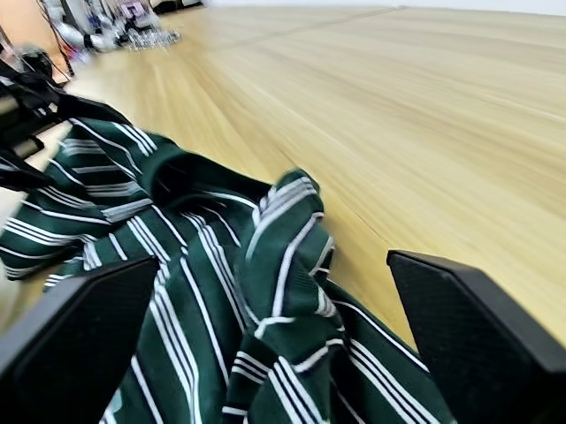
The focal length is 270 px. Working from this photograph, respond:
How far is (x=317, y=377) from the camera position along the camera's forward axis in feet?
0.334

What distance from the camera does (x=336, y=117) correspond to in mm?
310

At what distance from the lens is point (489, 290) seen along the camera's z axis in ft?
0.198

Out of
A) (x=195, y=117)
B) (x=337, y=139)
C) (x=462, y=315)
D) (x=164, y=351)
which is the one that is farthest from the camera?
(x=195, y=117)

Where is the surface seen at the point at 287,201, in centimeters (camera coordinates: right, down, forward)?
(0.3, -1.4, 13.9)

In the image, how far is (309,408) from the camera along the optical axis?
3.72 inches

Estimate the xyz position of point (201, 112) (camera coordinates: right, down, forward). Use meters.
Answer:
(-0.117, -0.169, 0.387)

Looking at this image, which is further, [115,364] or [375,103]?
[375,103]

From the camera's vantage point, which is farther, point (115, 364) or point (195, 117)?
point (195, 117)

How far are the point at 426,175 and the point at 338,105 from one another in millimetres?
170

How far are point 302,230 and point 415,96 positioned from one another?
0.896 feet

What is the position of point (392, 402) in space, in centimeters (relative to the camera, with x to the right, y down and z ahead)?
(4.4, 6.8, 10.6)

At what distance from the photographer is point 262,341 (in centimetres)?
11.1

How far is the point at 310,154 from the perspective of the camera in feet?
0.864

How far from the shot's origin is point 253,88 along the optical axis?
16.64 inches

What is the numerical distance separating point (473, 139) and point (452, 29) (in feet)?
1.192

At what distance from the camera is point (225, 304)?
0.141 m

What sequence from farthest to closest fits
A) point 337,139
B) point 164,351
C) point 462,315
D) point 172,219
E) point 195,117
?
point 195,117, point 337,139, point 172,219, point 164,351, point 462,315

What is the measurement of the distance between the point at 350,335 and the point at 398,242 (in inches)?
2.82

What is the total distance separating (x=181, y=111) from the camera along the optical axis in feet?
1.311

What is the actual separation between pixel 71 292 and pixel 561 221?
0.234m

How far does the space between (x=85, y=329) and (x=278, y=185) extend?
107 millimetres

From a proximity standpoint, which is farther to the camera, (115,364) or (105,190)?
(105,190)
